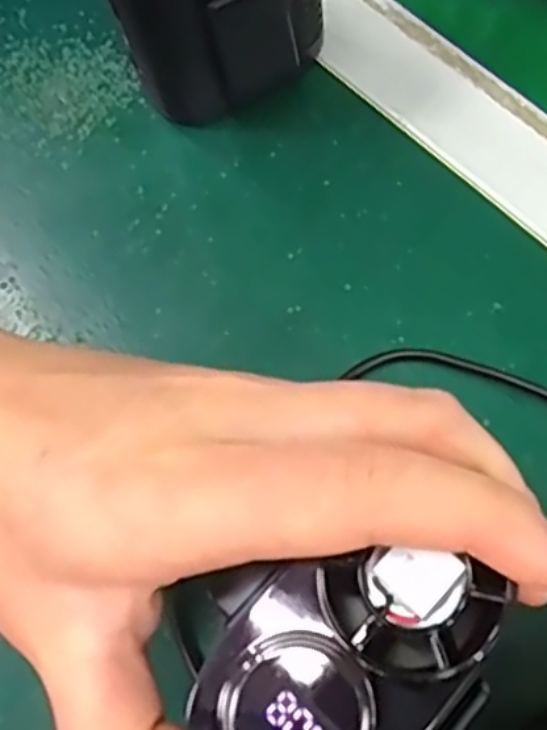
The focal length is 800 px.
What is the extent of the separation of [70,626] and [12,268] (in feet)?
0.472

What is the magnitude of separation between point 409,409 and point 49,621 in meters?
0.081

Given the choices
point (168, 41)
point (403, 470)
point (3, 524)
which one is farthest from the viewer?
point (168, 41)

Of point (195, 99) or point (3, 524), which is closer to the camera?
point (3, 524)

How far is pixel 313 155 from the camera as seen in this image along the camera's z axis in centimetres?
27.5

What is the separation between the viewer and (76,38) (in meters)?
0.302

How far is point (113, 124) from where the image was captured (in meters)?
0.287

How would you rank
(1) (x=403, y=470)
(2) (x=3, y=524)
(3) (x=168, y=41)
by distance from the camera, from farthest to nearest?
1. (3) (x=168, y=41)
2. (2) (x=3, y=524)
3. (1) (x=403, y=470)

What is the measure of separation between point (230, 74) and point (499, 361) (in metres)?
0.128

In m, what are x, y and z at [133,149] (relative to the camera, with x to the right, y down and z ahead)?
(-0.049, -0.076, 0.281)

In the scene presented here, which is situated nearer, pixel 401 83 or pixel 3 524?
pixel 3 524

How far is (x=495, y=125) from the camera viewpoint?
0.886 ft

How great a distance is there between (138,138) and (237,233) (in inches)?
2.10

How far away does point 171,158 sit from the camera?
10.93 inches

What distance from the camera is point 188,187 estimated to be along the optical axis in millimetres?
273

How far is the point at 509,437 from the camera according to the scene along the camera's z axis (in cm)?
23.4

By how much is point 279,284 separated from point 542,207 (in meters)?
0.091

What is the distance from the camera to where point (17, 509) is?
0.518 ft

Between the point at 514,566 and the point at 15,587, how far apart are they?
95 mm

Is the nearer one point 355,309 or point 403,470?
point 403,470

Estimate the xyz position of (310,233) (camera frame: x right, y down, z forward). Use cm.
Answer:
(1.3, -4.4, 26.4)

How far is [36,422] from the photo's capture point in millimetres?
169

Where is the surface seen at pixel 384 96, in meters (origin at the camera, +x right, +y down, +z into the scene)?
(0.040, -0.098, 0.281)
